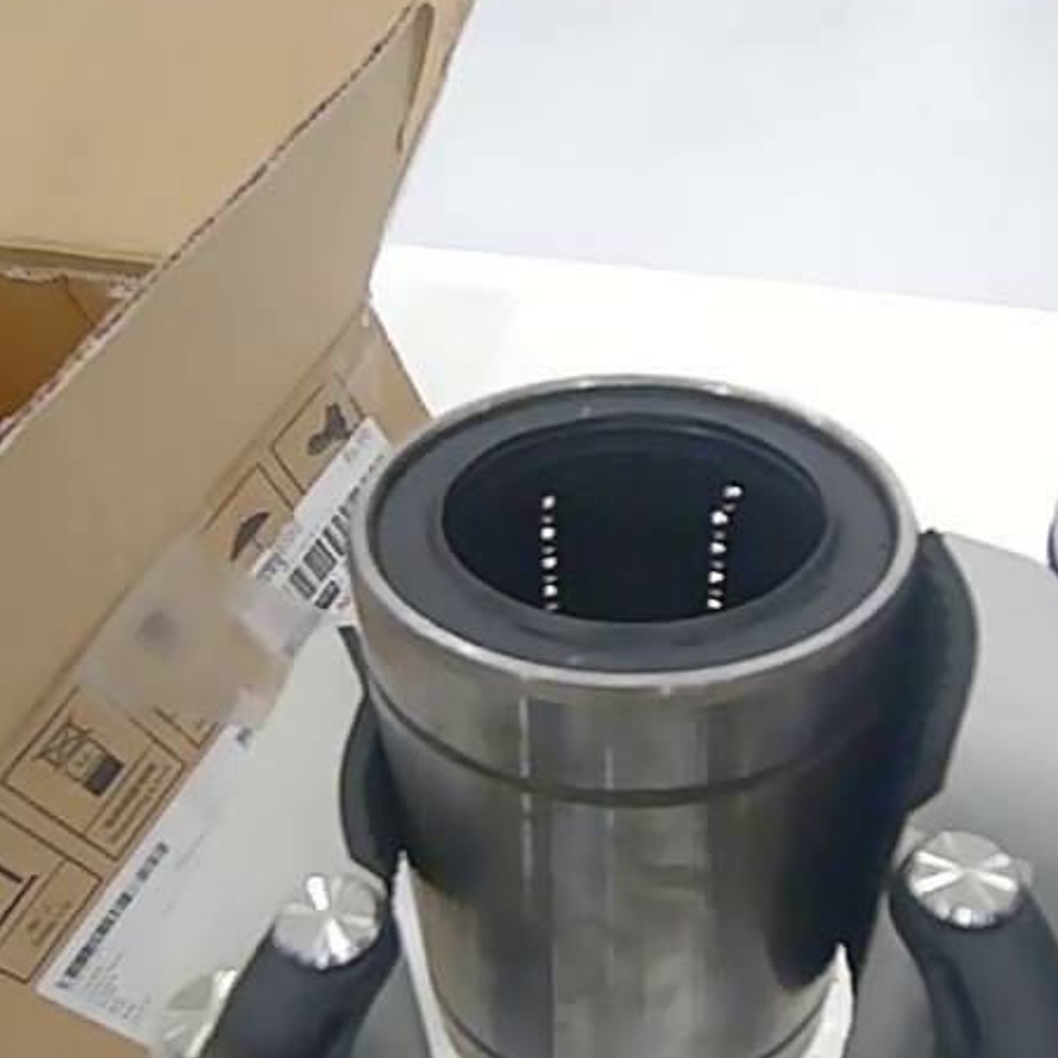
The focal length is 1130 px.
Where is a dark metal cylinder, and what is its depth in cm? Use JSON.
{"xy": [598, 551], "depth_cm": 11.8}
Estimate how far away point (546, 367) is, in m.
0.561
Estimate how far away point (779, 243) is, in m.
1.727
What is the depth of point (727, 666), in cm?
8.6
